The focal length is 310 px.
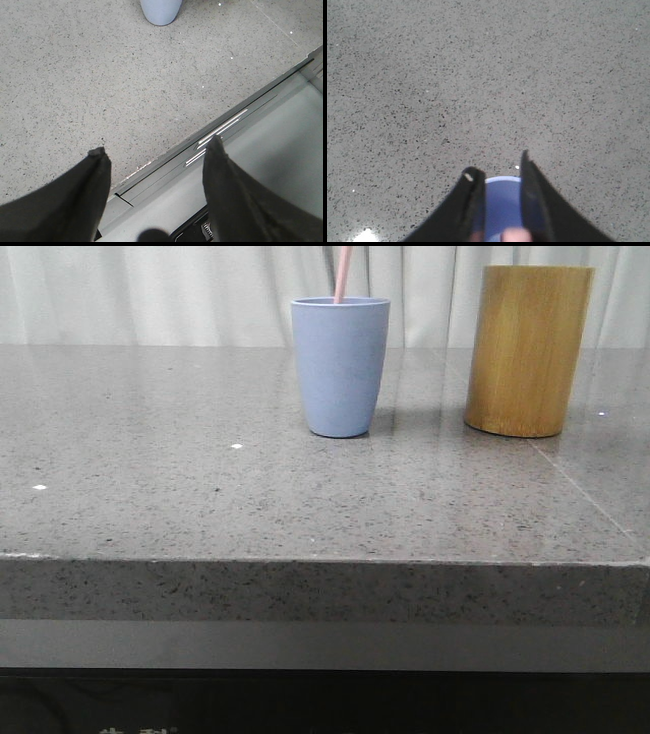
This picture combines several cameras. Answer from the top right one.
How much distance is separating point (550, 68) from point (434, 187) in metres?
0.20

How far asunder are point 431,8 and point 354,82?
15.9cm

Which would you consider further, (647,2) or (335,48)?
(647,2)

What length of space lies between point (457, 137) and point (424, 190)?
0.07 metres

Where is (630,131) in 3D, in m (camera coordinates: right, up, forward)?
(0.157, -0.012, 0.348)

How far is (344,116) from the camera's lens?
36.9 cm

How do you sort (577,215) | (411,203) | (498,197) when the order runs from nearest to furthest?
(577,215), (498,197), (411,203)

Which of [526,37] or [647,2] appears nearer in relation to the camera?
[526,37]

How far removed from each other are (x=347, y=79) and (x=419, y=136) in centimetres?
12.9

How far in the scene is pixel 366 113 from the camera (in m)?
0.37

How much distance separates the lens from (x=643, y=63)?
398mm

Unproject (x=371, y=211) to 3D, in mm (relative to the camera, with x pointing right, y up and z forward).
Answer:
(-112, -86, 313)

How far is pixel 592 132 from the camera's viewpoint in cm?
34.9

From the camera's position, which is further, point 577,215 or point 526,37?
point 526,37

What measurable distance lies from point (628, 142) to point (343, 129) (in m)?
0.31

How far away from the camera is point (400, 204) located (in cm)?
31.5

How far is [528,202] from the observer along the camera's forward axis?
3.67 inches

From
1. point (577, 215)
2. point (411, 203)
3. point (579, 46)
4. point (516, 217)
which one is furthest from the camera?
point (579, 46)

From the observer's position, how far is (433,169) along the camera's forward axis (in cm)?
33.3

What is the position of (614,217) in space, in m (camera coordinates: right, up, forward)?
(0.119, -0.091, 0.302)

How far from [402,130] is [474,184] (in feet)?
0.90

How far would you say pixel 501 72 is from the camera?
396 millimetres

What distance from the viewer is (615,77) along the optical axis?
38.7 centimetres
